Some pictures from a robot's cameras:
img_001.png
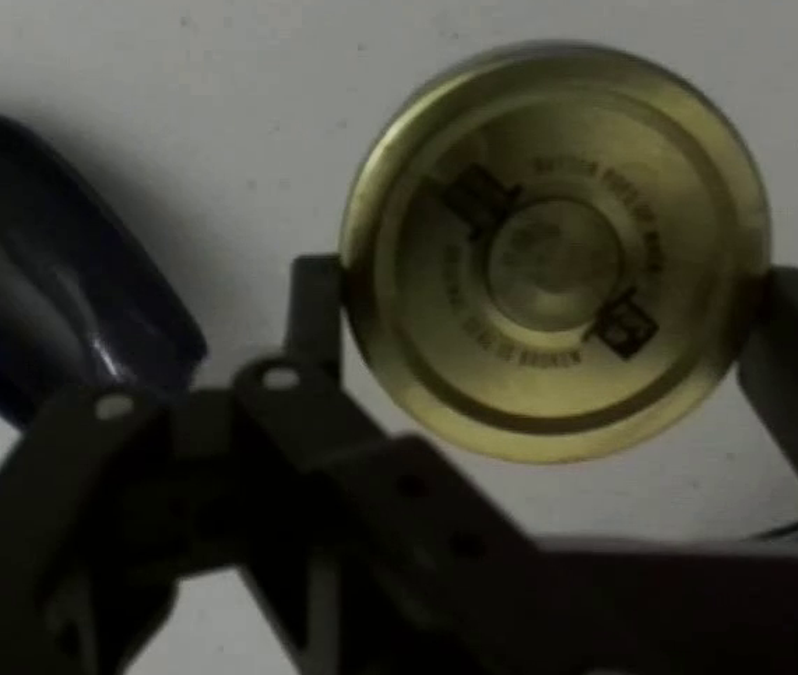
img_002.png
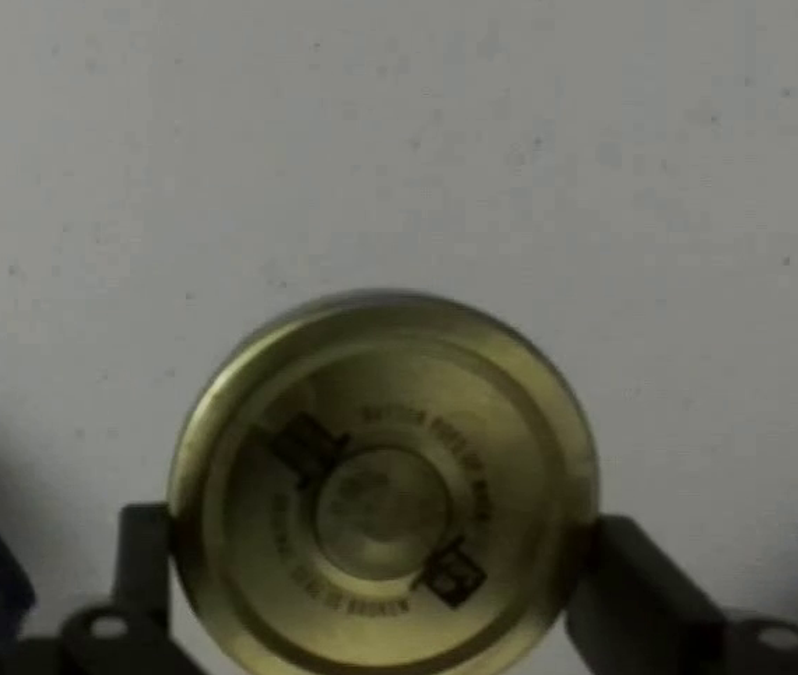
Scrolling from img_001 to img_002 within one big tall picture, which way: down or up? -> up
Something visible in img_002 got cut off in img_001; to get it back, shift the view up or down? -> up
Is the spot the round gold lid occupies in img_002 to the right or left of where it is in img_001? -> left
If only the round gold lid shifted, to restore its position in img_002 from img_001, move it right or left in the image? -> left
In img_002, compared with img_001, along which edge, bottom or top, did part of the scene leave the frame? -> bottom
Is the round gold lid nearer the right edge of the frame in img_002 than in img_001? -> no
